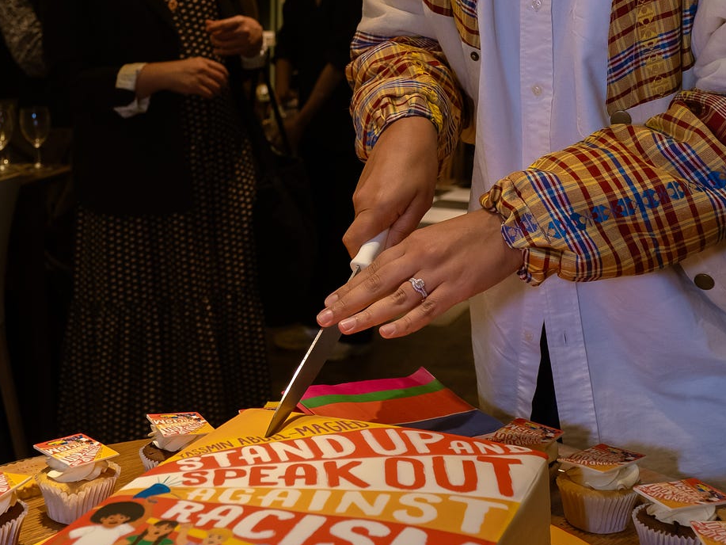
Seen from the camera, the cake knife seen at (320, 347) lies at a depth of 110 centimetres.
